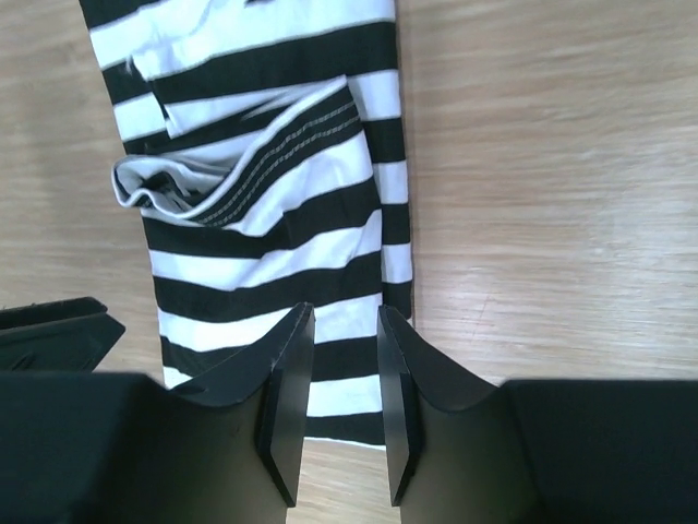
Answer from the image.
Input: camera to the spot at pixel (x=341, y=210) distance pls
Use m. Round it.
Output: It's about 0.19 m away.
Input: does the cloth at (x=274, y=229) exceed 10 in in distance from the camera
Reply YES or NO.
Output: NO.
